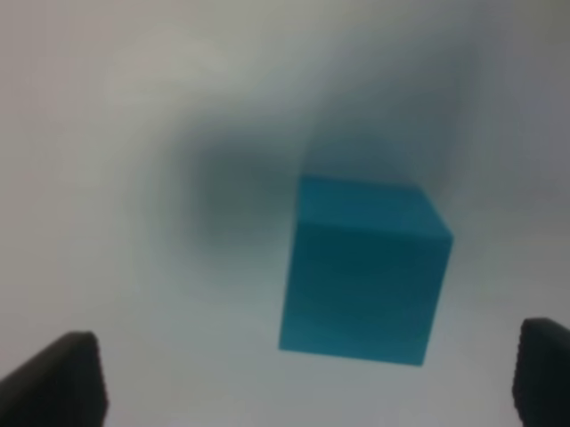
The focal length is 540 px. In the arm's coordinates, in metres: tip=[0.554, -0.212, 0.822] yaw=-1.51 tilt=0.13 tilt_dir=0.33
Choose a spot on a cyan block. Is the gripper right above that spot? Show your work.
Cyan block: pixel (372, 244)
Spot straight below the gripper: (294, 256)
Error right in the image: about 0.019 m
Error up in the image: about 0.016 m
Image right, in the arm's axes = (cos(yaw), sin(yaw)) = (cos(-1.51), sin(-1.51)) = (0.061, -0.998)
Image up, in the arm's axes = (-sin(yaw), cos(yaw)) = (0.998, 0.061)
Move = error right * image right + error up * image up = 0.019 * (0.061, -0.998) + 0.016 * (0.998, 0.061) = (0.017, -0.018) m
Goal = tip + move = (0.554, -0.212) + (0.017, -0.018) = (0.571, -0.230) m
Distance to move = sqrt(0.017^2 + (-0.018)^2) = 0.025 m
Lined up (within 0.02 m)? 0.025 >= 0.02, so no
